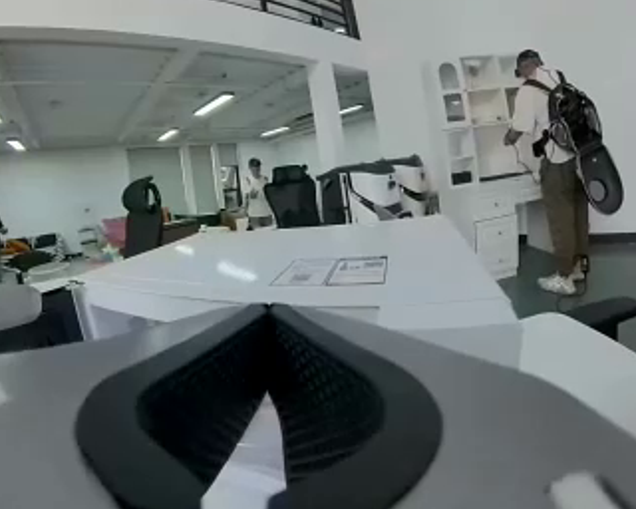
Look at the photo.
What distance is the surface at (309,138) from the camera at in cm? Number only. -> 500
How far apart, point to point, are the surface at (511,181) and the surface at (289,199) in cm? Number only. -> 197
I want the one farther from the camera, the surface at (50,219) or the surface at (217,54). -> surface at (50,219)
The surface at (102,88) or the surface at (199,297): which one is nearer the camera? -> surface at (199,297)
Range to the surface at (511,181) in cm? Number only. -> 241
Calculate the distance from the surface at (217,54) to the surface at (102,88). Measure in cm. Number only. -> 150
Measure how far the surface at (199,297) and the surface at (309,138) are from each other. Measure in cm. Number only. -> 519
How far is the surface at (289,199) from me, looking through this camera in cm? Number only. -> 255
